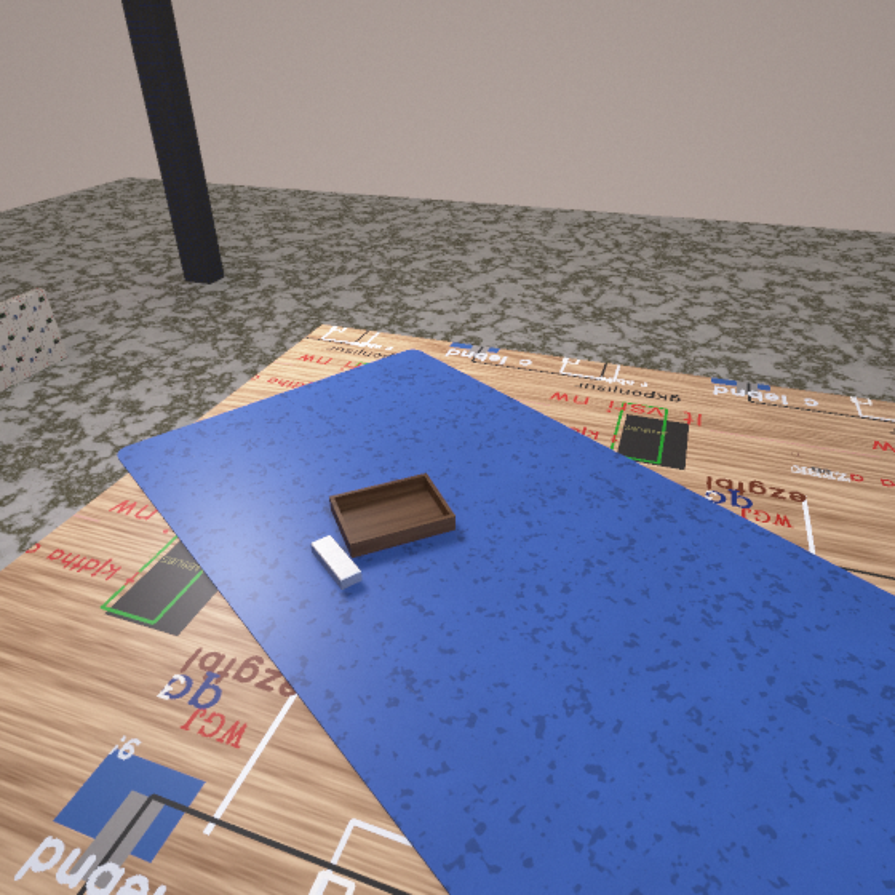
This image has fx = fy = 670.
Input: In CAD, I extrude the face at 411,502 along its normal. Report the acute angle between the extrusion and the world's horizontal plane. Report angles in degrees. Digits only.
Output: 90
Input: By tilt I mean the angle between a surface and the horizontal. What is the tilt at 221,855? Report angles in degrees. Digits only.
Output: 0
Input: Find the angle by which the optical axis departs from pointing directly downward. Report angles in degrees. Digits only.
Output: 57
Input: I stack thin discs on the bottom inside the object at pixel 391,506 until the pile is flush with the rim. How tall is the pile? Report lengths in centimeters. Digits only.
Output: 1.1
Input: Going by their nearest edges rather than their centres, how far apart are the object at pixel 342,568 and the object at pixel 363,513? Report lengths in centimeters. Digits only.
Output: 0.5
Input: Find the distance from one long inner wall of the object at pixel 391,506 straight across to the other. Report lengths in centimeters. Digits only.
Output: 5.9
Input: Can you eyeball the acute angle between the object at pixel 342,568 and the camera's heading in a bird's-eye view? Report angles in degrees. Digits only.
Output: 35
